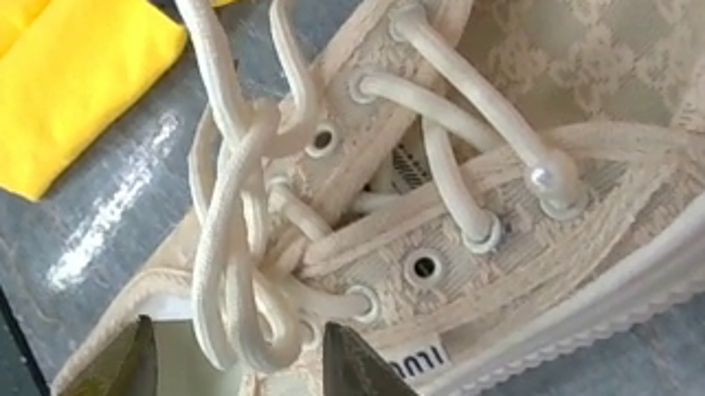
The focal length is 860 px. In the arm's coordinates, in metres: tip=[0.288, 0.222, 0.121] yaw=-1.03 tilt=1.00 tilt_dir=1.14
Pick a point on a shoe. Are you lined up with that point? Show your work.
Shoe: pixel (673, 16)
Going straight down, the gripper lands at: (384, 309)
Gap right in the picture ~ 0.049 m
Gap up in the picture ~ 0.059 m
Picture right, in the arm's axes = (cos(yaw), sin(yaw)) = (cos(-1.03), sin(-1.03)) = (0.515, -0.857)
Picture up, in the arm's axes = (-sin(yaw), cos(yaw)) = (0.857, 0.515)
Move = gap right * picture right + gap up * picture up = 0.049 * (0.515, -0.857) + 0.059 * (0.857, 0.515) = (0.076, -0.012) m
Goal = tip + move = (0.288, 0.222) + (0.076, -0.012) = (0.364, 0.210) m
Length of the move = sqrt(0.076**2 + (-0.012)**2) = 0.077 m
Lined up (within 0.02 m)? 0.077 >= 0.02, so no
